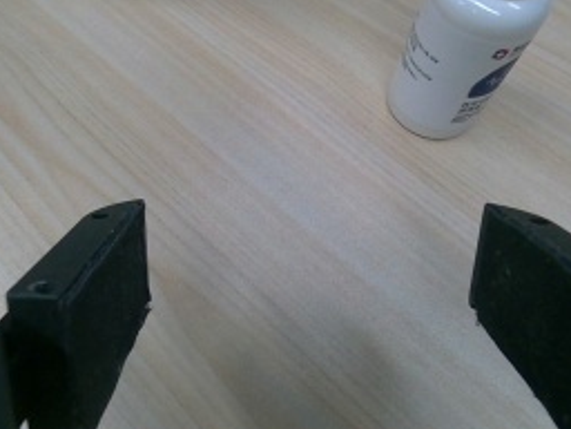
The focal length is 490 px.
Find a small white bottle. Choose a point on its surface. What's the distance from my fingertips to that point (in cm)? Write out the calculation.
Where the fingertips would meet: at (300, 222), depth ≈ 11.2 cm
Small white bottle: at (485, 10), depth ≈ 11.9 cm
Ahead = object depth - fingertip depth = 11.9 - 11.2 = 0.7 cm
Right of the fingertips ≈ 4.6 cm
Down from the fingertips ≈ -5.2 cm
Total distance = sqrt(ahead^2 + right^2 + down^2) = sqrt(0.7^2 + 4.6^2 + (-5.2)^2) = 7.0 cm
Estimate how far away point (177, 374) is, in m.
0.12
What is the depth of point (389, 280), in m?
0.14
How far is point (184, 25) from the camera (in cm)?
18.2
